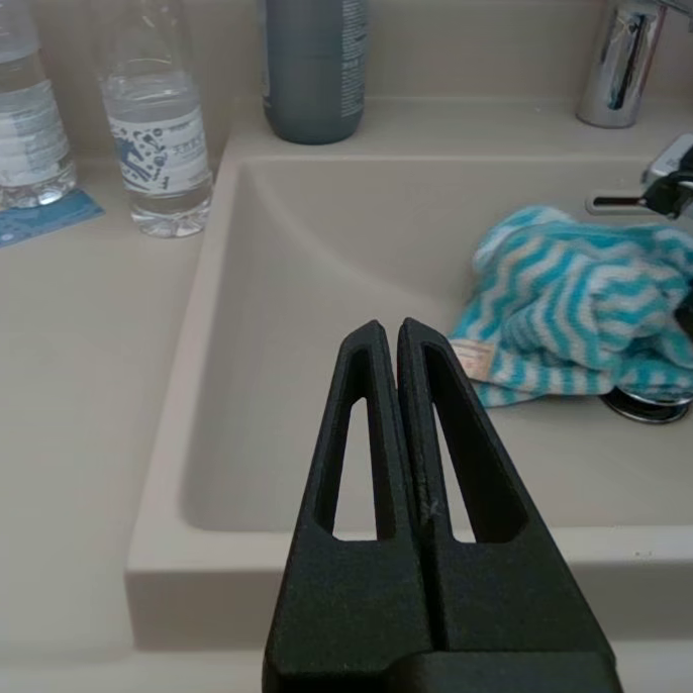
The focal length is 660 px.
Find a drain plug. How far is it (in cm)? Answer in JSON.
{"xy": [645, 404], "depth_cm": 43.0}
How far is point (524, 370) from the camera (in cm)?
41.3
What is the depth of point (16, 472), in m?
0.319
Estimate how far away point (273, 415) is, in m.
0.358
